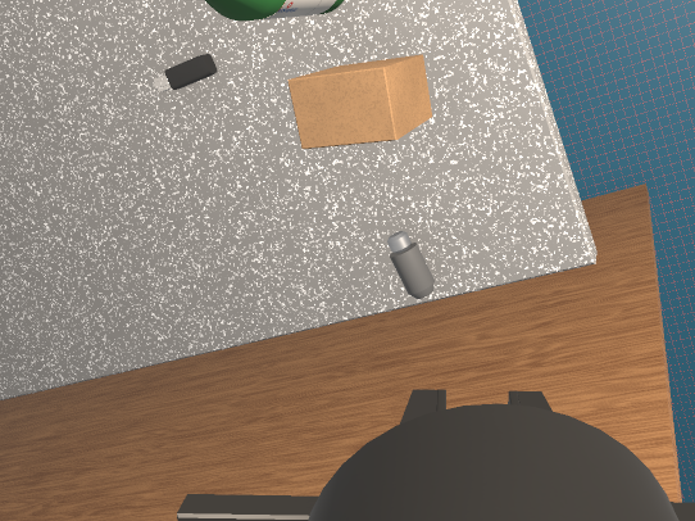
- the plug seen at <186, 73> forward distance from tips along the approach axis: 38 cm.
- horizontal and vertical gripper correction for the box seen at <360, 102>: Left 6 cm; up 5 cm.
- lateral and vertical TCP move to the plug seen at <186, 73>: Left 22 cm; up 6 cm.
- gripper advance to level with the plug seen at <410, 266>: 33 cm.
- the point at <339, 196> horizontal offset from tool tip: Left 10 cm.
